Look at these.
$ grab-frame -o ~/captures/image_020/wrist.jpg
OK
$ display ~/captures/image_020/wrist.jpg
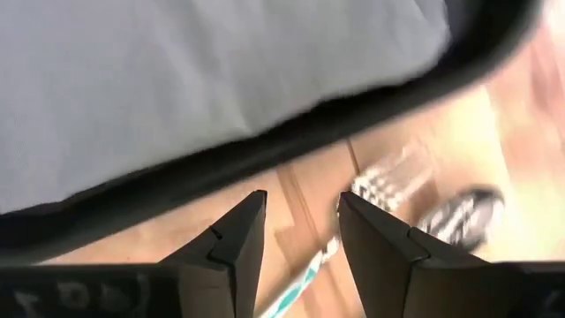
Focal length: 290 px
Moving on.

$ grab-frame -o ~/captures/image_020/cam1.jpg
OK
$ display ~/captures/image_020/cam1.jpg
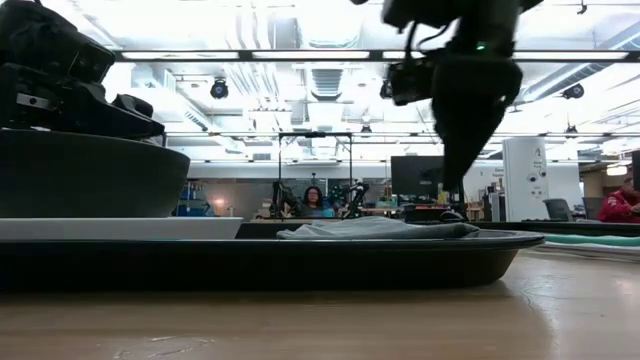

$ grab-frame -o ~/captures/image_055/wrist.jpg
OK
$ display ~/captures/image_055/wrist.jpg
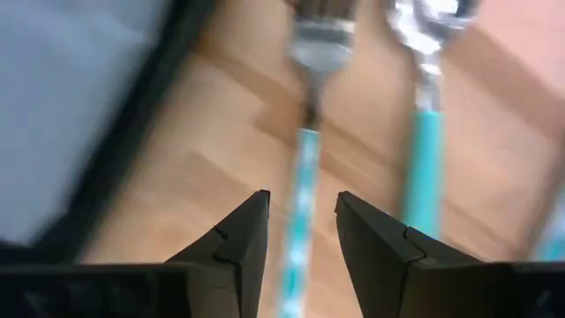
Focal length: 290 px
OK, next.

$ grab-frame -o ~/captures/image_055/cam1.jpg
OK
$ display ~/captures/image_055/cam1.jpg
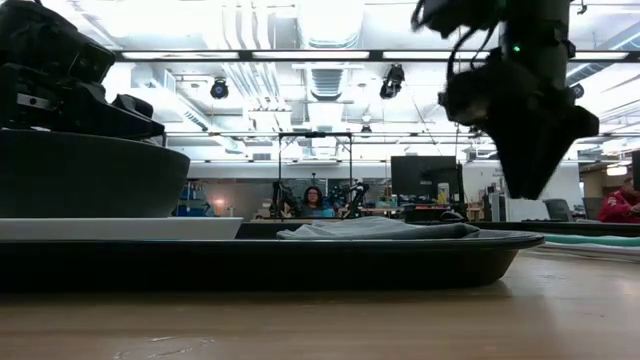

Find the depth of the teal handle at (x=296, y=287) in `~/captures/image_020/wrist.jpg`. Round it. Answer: 7 inches.
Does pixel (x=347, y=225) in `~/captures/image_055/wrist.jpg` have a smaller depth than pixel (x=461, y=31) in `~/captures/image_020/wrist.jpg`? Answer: Yes.
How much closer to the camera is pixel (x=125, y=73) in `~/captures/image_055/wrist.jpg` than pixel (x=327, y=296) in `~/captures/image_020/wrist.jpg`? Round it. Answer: 2 inches.
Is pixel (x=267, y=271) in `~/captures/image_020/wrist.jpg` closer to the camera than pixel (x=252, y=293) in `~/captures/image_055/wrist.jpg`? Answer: No.
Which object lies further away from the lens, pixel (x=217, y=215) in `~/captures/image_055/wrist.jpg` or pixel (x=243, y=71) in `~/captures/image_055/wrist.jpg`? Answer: Pixel (x=217, y=215) in `~/captures/image_055/wrist.jpg`.
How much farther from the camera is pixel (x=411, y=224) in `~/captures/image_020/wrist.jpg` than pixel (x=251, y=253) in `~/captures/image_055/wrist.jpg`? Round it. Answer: 5 inches.
